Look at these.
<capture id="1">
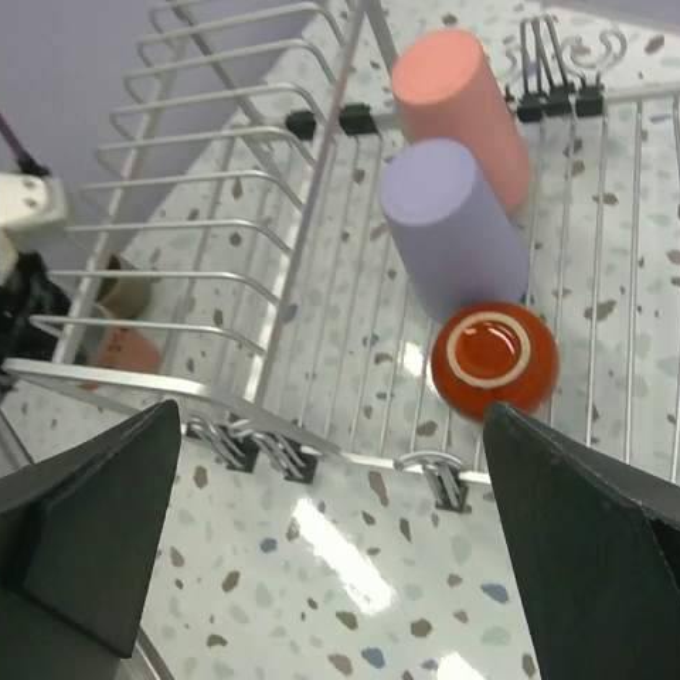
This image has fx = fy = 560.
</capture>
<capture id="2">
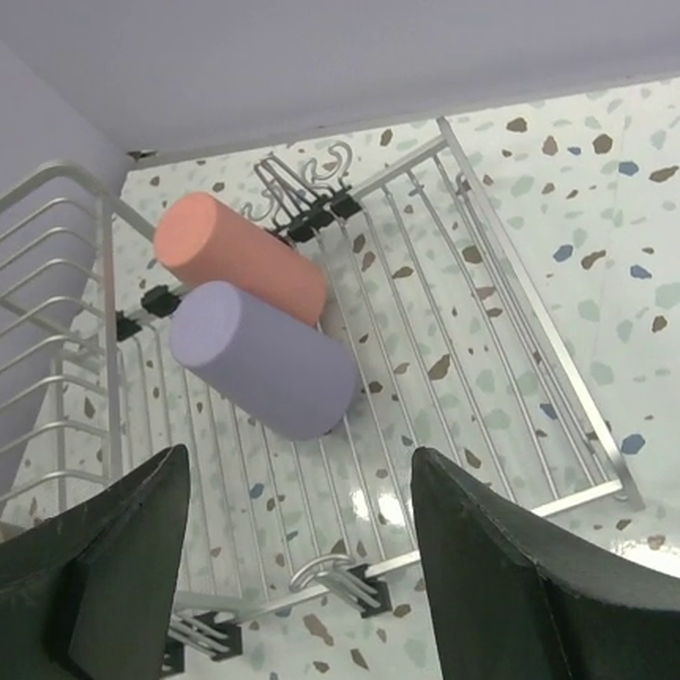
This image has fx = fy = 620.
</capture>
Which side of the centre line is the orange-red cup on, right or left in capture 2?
Left.
